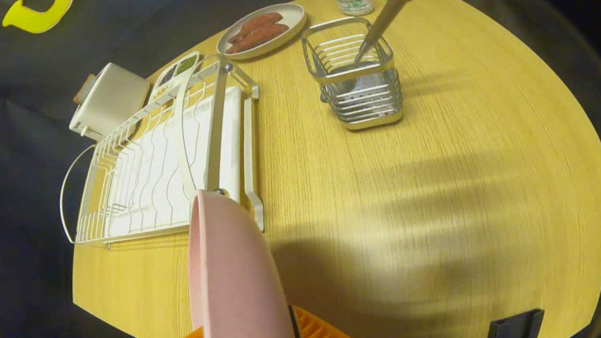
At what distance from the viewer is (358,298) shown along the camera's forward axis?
195 mm

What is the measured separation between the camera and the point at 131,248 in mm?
358

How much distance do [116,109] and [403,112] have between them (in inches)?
23.91

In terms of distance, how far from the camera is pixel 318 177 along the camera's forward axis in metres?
0.27

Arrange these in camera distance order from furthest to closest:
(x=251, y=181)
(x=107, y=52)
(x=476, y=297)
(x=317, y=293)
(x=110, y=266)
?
(x=107, y=52) → (x=110, y=266) → (x=251, y=181) → (x=317, y=293) → (x=476, y=297)

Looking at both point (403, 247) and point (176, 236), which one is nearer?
point (403, 247)

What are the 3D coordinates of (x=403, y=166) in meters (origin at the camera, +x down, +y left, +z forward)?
(-0.006, -0.098, 0.235)

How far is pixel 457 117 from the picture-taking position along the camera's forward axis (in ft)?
0.75

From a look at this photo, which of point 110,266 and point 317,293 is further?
point 110,266

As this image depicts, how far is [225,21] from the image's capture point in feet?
1.86

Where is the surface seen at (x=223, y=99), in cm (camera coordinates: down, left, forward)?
(-10.0, 9.0, 29.5)

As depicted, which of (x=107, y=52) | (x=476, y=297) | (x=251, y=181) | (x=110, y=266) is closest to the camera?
(x=476, y=297)

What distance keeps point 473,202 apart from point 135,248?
47.8cm

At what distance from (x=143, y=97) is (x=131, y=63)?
203mm

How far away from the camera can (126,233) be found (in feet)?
1.21

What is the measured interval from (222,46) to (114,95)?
302 millimetres

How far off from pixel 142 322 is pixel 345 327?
0.32 meters

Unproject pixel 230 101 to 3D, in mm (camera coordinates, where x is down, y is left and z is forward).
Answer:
(-123, 103, 379)

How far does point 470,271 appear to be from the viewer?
16.3cm

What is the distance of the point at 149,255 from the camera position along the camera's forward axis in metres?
0.33

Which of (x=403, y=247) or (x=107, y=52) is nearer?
(x=403, y=247)

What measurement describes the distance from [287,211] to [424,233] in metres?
0.14

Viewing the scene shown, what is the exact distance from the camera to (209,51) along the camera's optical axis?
0.56m
